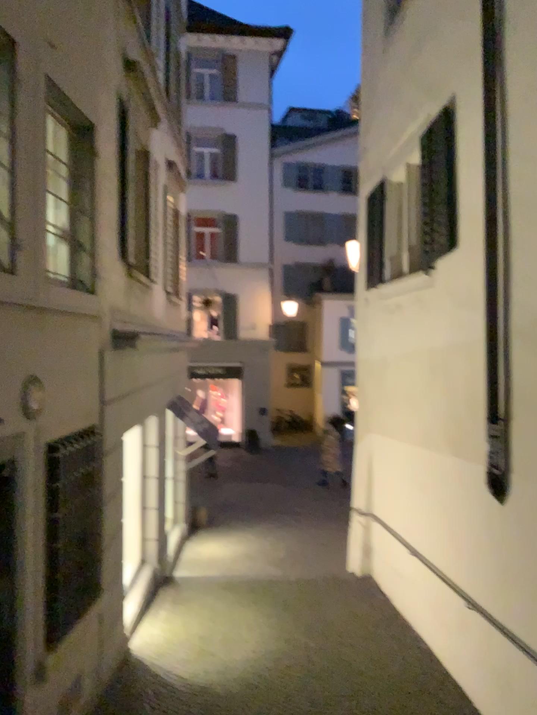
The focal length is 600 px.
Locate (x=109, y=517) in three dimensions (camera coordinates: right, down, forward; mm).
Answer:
(-1271, 1343, 4789)

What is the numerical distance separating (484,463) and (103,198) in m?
3.72

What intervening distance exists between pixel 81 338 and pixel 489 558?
358 cm

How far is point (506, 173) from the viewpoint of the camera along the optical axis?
4.33m

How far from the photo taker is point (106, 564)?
15.6 ft

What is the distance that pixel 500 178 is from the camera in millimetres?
4395

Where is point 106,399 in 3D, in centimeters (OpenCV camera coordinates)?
(-132, 41, 489)

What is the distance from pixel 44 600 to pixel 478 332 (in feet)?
12.2

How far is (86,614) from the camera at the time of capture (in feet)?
14.4

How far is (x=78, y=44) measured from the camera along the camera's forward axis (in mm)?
4348

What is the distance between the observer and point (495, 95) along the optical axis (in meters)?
4.43

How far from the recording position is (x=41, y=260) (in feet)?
12.1

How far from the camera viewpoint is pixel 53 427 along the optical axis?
12.8 ft

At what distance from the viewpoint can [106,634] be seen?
4.80 meters

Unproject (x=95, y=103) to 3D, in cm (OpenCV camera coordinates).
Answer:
(-137, -196, 473)
